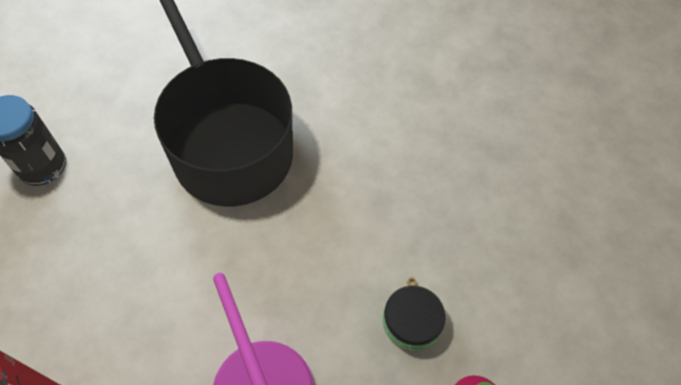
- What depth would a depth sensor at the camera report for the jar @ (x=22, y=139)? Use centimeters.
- ~88.1 centimeters
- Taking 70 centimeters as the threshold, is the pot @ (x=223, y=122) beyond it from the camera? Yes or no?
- yes
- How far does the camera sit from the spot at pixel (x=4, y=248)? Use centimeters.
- ~93.6 centimeters
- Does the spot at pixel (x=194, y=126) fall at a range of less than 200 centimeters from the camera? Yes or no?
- yes
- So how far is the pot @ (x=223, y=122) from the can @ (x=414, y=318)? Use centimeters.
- ~44.5 centimeters
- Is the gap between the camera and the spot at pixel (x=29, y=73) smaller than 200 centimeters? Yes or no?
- yes
